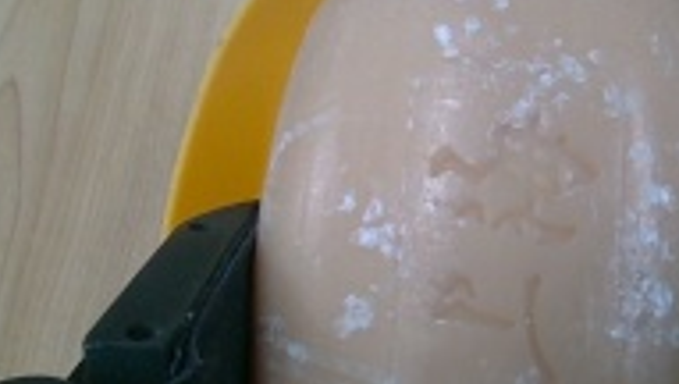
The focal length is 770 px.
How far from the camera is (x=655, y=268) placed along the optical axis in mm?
74

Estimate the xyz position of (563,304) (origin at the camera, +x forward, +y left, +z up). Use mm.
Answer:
(72, -22, -11)

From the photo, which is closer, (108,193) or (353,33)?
(353,33)

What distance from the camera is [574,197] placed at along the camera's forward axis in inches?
2.93

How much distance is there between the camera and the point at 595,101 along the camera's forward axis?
0.253ft

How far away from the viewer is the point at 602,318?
7.2 cm

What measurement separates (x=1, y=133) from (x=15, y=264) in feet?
0.11

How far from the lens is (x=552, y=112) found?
0.08 metres

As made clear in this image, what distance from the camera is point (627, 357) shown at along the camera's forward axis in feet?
0.24

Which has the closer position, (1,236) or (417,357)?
(417,357)

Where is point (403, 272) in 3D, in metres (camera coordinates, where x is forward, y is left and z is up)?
(0.075, -0.006, -0.008)

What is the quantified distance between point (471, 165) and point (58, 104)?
5.97 inches

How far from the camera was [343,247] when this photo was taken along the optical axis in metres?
0.08

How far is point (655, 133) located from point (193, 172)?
82 mm

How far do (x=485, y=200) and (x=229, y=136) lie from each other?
7.3 cm

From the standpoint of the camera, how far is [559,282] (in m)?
0.07

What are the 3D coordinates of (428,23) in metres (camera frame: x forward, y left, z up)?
(0.084, -0.010, 0.018)

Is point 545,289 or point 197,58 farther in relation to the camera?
point 197,58

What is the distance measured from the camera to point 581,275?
7.3 centimetres
